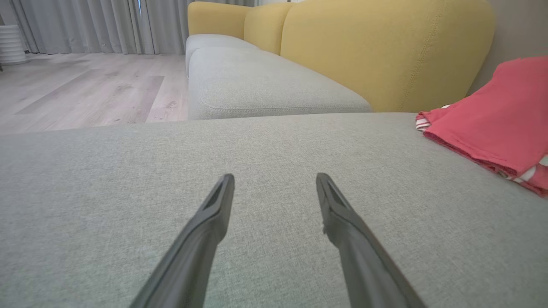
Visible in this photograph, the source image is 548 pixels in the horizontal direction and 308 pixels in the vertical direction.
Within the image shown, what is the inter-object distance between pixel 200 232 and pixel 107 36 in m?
3.860

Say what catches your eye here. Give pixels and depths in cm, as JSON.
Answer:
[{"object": "wooden floor", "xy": [85, 85], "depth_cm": 155.9}, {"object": "garment", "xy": [492, 119], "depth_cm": 28.2}, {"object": "yellow backrest", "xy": [376, 51], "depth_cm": 68.1}]

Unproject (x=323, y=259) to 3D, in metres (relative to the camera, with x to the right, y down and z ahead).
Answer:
(0.034, 0.066, 0.142)

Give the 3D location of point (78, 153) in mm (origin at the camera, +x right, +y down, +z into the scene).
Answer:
(-212, -11, 219)

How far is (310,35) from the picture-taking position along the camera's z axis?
1071mm

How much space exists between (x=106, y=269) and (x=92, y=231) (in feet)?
0.118

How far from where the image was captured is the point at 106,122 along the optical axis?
1.087 meters

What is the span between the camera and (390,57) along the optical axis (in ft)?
2.086

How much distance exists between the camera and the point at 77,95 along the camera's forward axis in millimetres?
1379

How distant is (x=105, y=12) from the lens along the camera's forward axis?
254.8cm

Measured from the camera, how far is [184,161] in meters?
0.216

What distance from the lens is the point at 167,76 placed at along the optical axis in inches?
77.21

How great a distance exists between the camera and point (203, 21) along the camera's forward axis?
7.373 feet

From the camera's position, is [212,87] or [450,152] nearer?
[450,152]

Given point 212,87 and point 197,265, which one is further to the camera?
point 212,87

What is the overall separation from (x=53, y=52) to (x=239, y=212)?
4.043 m

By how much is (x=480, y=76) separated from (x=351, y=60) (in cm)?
41.7

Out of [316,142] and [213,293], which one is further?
[316,142]
